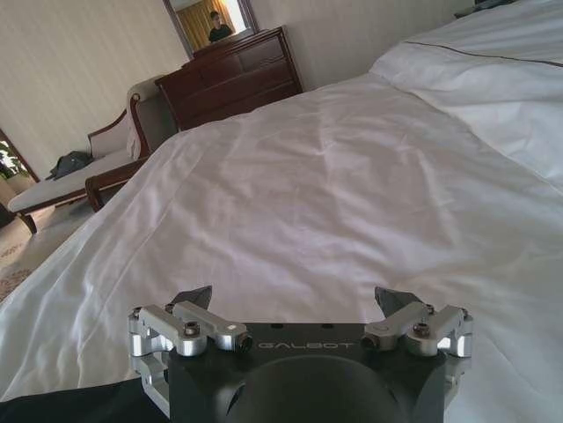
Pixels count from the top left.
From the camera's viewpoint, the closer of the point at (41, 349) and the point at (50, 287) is the point at (41, 349).
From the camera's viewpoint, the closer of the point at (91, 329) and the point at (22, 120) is the point at (91, 329).
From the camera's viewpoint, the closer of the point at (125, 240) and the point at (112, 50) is the point at (125, 240).
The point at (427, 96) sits 33.1 inches from the camera.
